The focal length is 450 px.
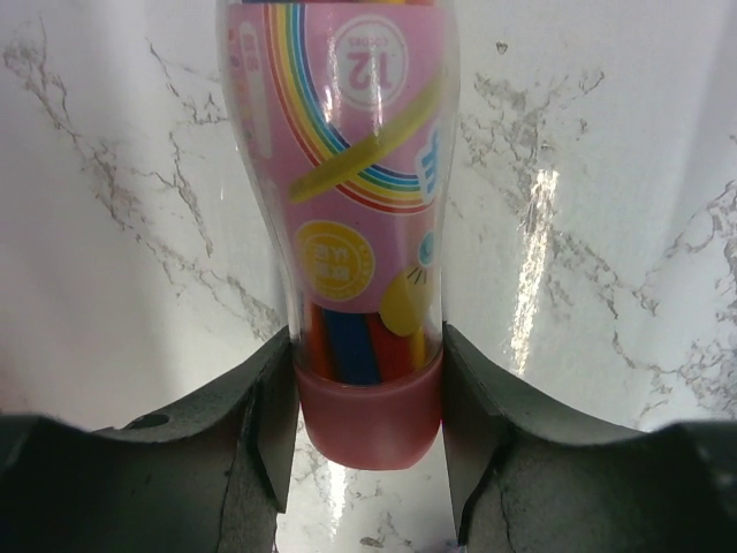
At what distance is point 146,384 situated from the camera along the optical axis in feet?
0.55

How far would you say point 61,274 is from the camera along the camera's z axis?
149 mm

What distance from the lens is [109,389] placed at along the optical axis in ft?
0.55

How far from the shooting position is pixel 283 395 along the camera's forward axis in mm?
111

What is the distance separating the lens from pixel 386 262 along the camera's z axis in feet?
0.33

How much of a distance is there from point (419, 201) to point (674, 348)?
0.11 m

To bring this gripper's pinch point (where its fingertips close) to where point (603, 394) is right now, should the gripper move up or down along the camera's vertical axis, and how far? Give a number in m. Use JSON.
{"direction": "down", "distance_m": 0.023}

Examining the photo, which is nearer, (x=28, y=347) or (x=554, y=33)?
(x=554, y=33)

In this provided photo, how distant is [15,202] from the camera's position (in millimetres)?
139

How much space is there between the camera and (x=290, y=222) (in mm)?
99

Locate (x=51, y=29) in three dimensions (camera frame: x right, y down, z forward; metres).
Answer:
(-0.086, -0.066, 0.118)

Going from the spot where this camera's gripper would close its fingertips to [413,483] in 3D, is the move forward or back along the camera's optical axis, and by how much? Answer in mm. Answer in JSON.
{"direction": "forward", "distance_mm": 33}

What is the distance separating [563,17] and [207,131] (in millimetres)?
99

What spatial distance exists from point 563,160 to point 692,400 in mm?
103

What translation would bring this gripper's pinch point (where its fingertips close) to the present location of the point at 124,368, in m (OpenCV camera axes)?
(-0.090, 0.014, 0.015)

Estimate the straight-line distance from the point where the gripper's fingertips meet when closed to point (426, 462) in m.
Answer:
0.07

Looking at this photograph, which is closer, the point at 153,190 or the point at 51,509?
the point at 51,509

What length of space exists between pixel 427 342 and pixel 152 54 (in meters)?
0.11

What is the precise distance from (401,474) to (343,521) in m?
0.04

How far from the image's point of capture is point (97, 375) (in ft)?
0.55

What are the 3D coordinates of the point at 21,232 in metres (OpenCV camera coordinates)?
(-0.113, -0.015, 0.143)

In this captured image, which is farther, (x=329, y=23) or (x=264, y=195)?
(x=264, y=195)

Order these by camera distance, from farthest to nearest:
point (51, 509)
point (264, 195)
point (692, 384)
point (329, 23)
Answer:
1. point (692, 384)
2. point (264, 195)
3. point (329, 23)
4. point (51, 509)

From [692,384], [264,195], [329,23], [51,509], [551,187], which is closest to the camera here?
[51,509]

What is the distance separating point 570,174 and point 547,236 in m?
0.02

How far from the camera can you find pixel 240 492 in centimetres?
7.6

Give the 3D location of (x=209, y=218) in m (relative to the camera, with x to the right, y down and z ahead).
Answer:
(-0.051, -0.018, 0.138)
